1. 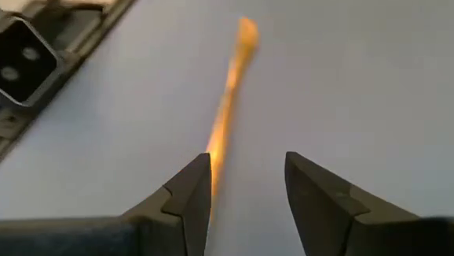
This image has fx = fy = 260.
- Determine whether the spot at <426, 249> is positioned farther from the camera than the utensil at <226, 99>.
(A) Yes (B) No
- B
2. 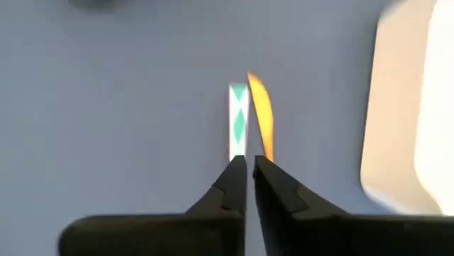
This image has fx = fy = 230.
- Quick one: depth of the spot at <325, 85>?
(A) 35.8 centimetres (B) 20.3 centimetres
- B
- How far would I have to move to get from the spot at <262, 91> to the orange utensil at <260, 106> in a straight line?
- 1.3 centimetres
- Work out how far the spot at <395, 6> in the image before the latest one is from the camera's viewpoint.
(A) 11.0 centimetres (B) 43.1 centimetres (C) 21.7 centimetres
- C
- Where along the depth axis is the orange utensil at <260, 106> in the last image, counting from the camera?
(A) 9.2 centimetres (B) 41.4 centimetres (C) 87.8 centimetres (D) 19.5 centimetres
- D
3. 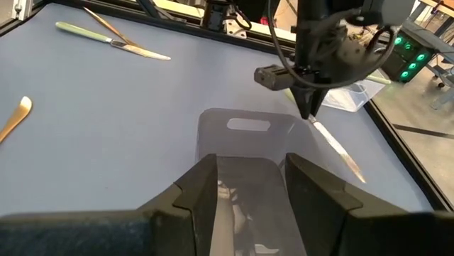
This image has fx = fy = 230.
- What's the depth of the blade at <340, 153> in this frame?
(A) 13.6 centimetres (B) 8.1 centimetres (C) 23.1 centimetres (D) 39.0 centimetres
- D
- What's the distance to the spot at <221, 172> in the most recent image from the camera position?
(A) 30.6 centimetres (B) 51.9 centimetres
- A
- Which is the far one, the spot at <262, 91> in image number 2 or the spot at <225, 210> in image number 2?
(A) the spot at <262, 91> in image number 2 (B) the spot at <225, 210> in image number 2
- A
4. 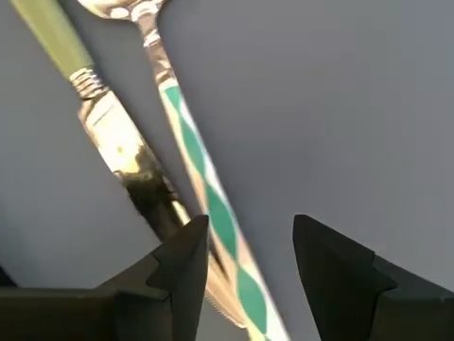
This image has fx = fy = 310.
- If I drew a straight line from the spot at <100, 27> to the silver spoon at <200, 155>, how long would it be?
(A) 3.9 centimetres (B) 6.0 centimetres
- B
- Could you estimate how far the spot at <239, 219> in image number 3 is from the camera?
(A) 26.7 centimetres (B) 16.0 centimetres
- A
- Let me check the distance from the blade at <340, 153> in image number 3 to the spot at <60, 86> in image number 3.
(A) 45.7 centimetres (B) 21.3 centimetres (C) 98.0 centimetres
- A
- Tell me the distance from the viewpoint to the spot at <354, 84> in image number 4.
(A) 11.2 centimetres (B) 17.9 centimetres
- A
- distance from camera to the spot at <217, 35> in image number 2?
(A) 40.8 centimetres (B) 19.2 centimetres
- B
